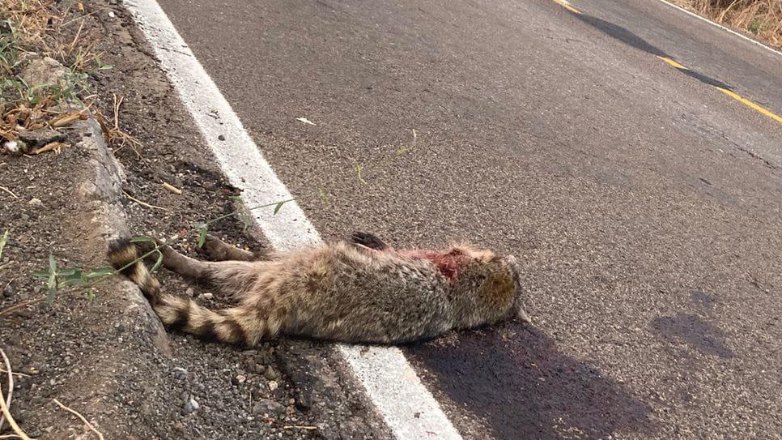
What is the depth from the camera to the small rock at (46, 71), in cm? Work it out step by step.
Edge pixels: (20, 73), (66, 73)
Actual span across the line of sight ≈ 18.1 cm
Span in the image = 66 - 20 = 46 px
Focal length ≈ 960 px
Distance from the camera = focal length × actual span / span in the image = 960 × 18.1 / 46 = 377.7 cm
